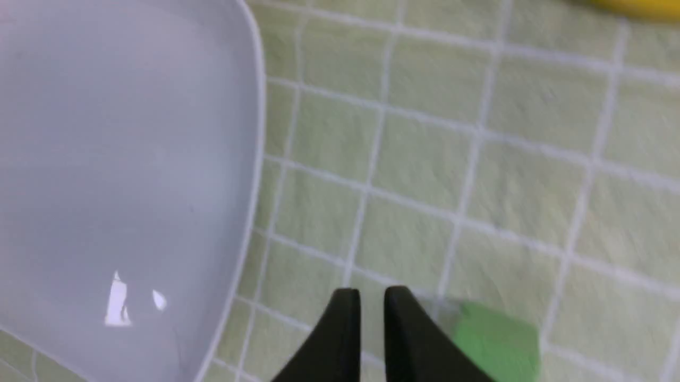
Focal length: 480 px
In the depth comparison of the spot at [19, 354] and the spot at [657, 32], the closer one is the spot at [657, 32].
From the viewpoint of this photo, the spot at [190, 348] is 11.2 inches away.
Along the camera's viewing axis, the spot at [241, 236] is 10.4 inches out.
The photo places the spot at [610, 134] at a depth of 8.3 inches.
The camera sees the spot at [469, 237] at a depth of 9.3 inches.
The distance from the camera to the spot at [604, 321] is 8.5 inches.
